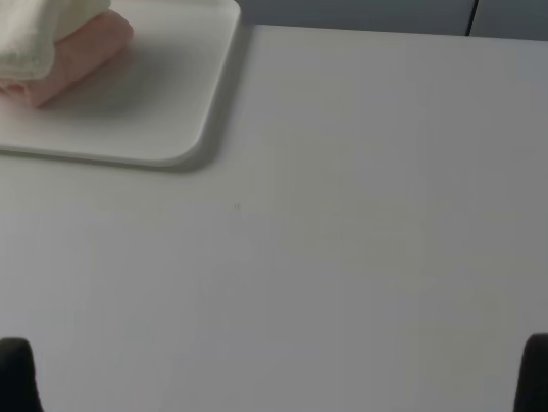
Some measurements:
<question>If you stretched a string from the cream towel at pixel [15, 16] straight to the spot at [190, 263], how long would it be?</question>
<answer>9.0 inches</answer>
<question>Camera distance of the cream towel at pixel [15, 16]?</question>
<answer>18.0 inches</answer>
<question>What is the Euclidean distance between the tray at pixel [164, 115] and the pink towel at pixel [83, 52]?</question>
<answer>3.3 inches</answer>
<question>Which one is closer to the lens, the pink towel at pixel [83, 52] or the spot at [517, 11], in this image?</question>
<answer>the pink towel at pixel [83, 52]</answer>
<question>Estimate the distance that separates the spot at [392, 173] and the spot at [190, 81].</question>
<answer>7.6 inches</answer>
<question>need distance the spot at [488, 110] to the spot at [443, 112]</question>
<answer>1.4 inches</answer>
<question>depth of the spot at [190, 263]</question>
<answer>15.8 inches</answer>
